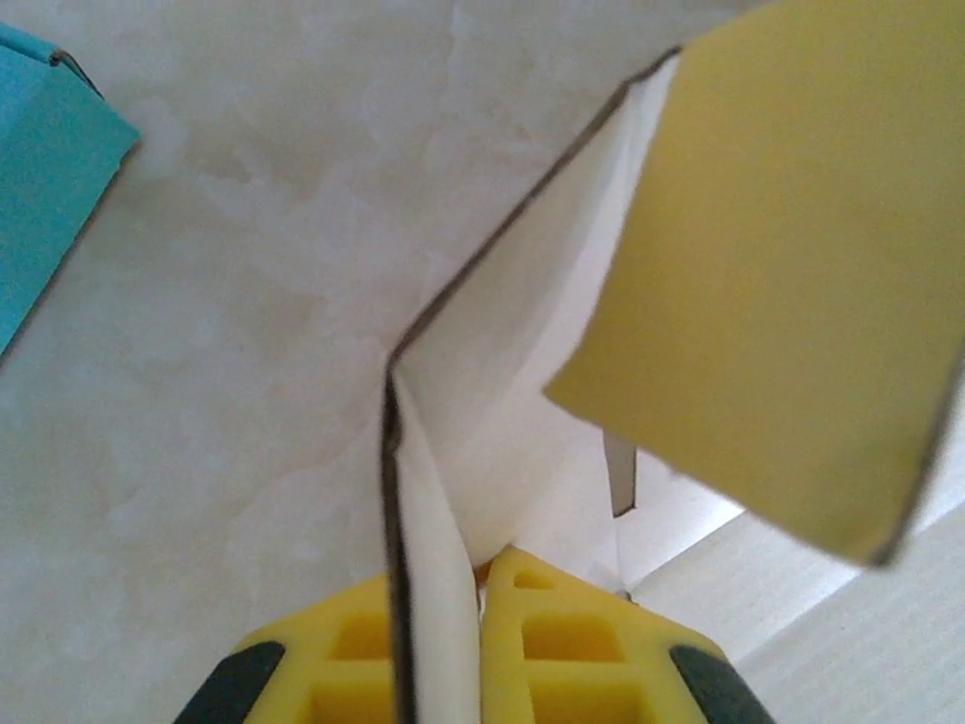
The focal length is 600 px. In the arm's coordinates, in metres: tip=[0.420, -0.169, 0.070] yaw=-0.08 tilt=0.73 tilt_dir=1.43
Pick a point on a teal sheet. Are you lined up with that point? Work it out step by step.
Teal sheet: at (45, 196)
Going straight down, the gripper lands at: (464, 566)
Error right in the picture ~ -0.111 m
Error up in the picture ~ 0.089 m
Picture right, in the arm's axes = (cos(yaw), sin(yaw)) = (cos(-0.08), sin(-0.08)) = (0.997, -0.080)
Picture up, in the arm's axes = (-sin(yaw), cos(yaw)) = (0.080, 0.997)
Move = error right * picture right + error up * picture up = -0.111 * (0.997, -0.080) + 0.089 * (0.080, 0.997) = (-0.104, 0.098) m
New position = tip + move = (0.420, -0.169) + (-0.104, 0.098) = (0.316, -0.071) m
Length of the move = sqrt((-0.104)**2 + 0.098**2) = 0.143 m
Lined up (within 0.02 m)? 0.143 >= 0.02, so no
